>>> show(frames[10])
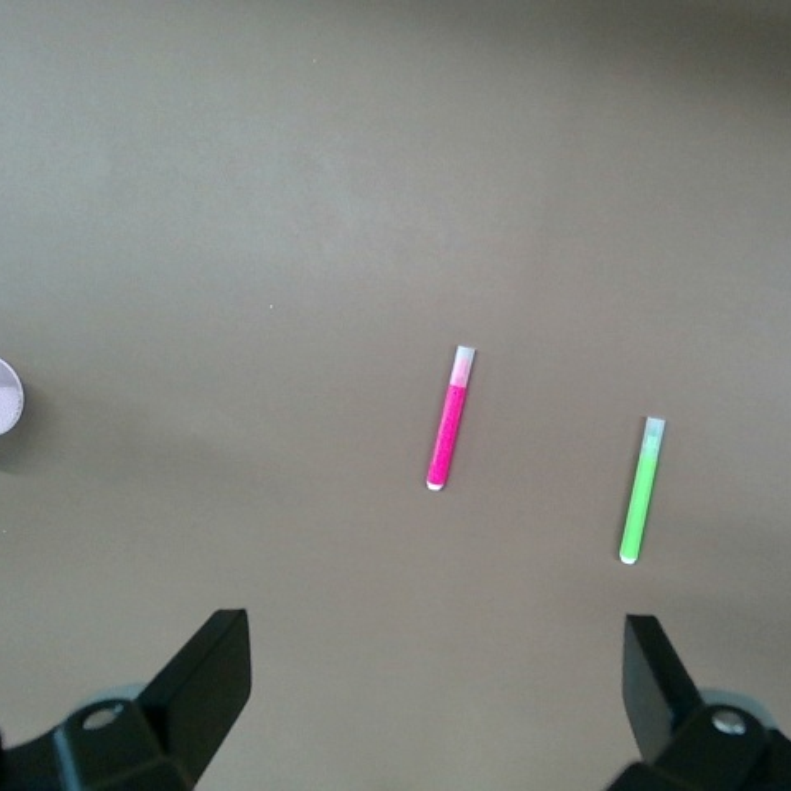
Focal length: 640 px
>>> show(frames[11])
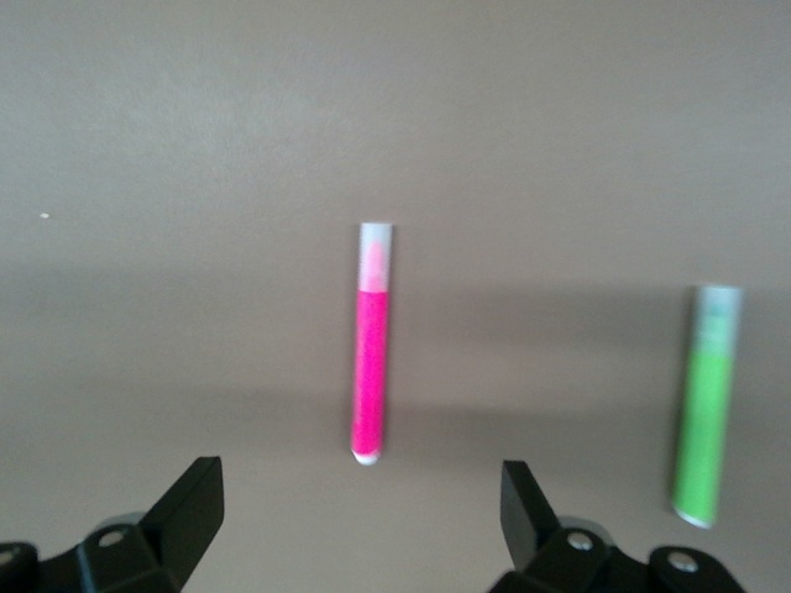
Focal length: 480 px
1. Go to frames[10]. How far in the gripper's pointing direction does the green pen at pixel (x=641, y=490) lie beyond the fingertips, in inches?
15.4 inches
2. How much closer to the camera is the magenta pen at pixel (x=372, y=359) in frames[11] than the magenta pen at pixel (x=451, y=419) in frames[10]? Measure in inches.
12.6 inches
